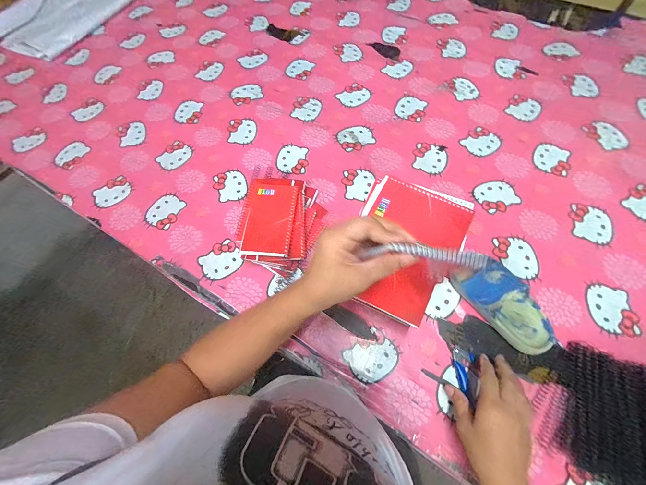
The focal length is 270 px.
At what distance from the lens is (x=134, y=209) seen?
1.900 ft

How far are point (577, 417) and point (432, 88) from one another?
0.701 m

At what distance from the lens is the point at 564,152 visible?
1.884ft

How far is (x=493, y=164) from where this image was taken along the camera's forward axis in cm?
57.9

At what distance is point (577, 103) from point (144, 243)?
1.004 metres

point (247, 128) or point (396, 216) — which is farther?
point (247, 128)

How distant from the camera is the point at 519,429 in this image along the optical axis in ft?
1.061

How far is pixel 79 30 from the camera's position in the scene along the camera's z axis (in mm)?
860

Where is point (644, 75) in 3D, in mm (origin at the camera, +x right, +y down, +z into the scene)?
(779, -405, 662)

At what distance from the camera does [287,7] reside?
87.3 cm

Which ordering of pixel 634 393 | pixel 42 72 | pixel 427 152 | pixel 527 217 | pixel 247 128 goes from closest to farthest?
pixel 634 393
pixel 527 217
pixel 427 152
pixel 247 128
pixel 42 72

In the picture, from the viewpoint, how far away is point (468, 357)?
0.427m

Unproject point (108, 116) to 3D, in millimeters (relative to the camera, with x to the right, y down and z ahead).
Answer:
(-559, -328, 711)

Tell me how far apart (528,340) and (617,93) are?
2.184 feet

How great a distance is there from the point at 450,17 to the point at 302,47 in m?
0.441

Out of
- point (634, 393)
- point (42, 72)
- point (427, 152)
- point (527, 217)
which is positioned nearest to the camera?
point (634, 393)

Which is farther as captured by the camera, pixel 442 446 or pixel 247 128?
pixel 247 128

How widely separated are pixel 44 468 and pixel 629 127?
101.7 cm

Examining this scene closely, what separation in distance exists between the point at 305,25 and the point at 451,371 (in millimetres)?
978

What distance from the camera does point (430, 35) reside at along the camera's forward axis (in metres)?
0.770

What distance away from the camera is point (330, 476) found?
0.623ft

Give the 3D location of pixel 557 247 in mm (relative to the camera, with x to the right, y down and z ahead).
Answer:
(424, 9, 495)
